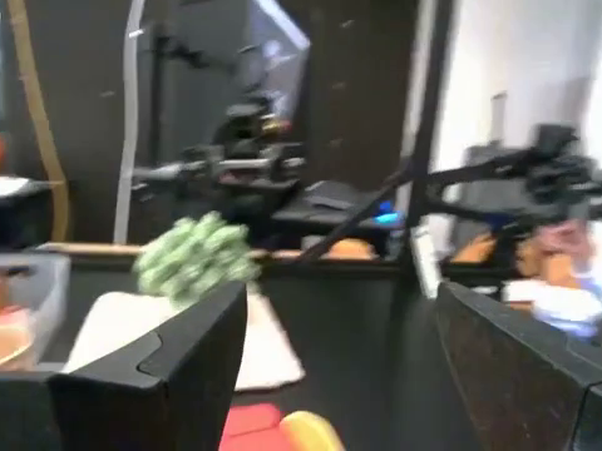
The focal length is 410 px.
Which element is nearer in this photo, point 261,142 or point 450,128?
point 261,142

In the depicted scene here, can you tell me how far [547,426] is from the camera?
6.4cm

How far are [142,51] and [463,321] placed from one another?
1.193 metres

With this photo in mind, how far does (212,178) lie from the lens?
23.12 inches

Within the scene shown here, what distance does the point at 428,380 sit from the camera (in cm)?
46.9

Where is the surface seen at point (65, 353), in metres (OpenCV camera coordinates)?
(-0.266, 0.145, 0.449)

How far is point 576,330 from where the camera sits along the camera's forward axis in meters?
1.108

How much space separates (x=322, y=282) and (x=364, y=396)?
0.354 meters

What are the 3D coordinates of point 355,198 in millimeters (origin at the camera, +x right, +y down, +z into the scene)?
(170, -84, 1280)

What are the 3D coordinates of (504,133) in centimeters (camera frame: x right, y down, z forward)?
(147.6, -66.8, 296.5)

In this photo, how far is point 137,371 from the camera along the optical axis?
0.060 meters

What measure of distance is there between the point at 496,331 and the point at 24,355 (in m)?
0.291

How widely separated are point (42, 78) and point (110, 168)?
2.003 feet

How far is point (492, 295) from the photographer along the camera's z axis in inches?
34.10

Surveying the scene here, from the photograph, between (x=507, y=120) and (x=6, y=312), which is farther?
(x=507, y=120)

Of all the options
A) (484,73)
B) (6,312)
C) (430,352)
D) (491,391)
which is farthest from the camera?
(484,73)

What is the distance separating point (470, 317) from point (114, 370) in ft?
0.226

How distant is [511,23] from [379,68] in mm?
902

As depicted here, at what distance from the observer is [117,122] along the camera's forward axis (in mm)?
2365

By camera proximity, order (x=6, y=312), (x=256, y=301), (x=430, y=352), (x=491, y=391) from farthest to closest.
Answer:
(x=256, y=301) > (x=430, y=352) > (x=6, y=312) > (x=491, y=391)

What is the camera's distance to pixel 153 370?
6.1cm

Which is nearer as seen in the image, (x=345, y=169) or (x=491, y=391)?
(x=491, y=391)

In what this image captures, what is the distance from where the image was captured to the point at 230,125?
0.627 m
